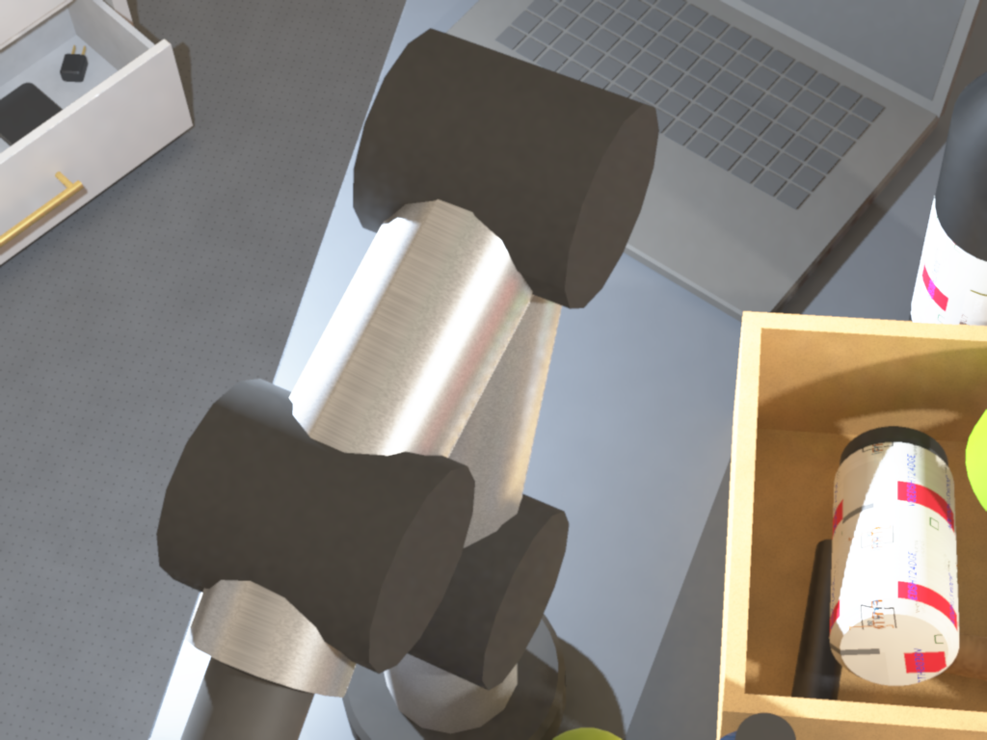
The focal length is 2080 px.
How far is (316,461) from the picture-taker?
3.021ft

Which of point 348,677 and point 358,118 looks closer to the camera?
point 348,677

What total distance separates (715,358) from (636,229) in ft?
0.365

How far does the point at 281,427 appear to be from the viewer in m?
0.933

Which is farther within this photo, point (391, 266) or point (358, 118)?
point (358, 118)

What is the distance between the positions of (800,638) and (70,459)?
3.882 ft

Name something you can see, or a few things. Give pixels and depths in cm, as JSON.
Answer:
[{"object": "laptop", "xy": [751, 118], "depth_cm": 147.4}]

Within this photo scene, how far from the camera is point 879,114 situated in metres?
1.471

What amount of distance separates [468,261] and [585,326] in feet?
1.541

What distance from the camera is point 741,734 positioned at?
1.027 metres

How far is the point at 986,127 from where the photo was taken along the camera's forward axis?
1157 mm

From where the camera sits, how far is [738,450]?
1.204 metres

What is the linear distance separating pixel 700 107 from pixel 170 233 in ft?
3.507

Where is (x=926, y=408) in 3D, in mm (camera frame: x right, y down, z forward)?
(271, 24, 1305)

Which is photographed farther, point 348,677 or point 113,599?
point 113,599

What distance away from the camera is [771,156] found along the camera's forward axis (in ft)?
4.771

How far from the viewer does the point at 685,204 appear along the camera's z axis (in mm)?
1437

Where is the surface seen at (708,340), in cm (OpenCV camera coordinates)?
(14.4, -2.0, 139.0)
